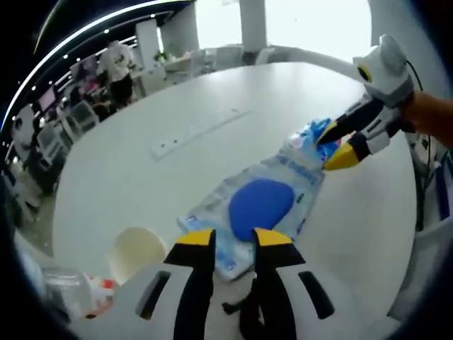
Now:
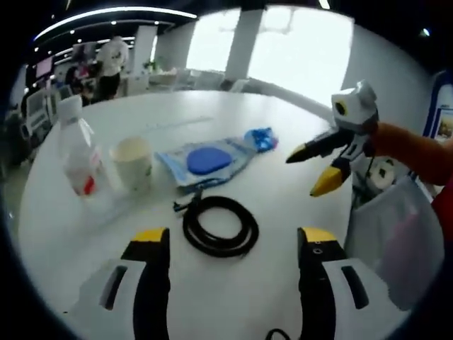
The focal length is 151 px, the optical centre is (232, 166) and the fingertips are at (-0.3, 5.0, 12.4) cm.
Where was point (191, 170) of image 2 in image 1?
[239, 235]
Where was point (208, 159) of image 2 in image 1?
[261, 204]
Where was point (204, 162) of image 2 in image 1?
[255, 213]
